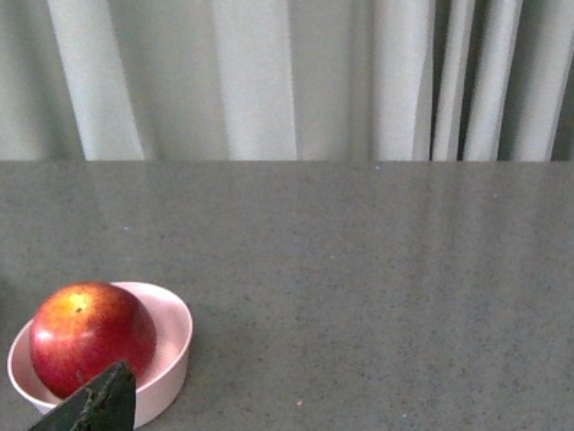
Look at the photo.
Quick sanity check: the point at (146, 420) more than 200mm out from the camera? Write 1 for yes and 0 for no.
1

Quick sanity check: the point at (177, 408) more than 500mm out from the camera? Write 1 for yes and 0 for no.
0

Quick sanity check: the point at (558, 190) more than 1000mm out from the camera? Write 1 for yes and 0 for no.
0

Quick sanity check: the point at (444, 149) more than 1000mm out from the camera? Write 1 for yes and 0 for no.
0

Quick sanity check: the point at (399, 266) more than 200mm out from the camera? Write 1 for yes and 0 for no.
1

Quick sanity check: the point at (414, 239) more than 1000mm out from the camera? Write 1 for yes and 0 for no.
0

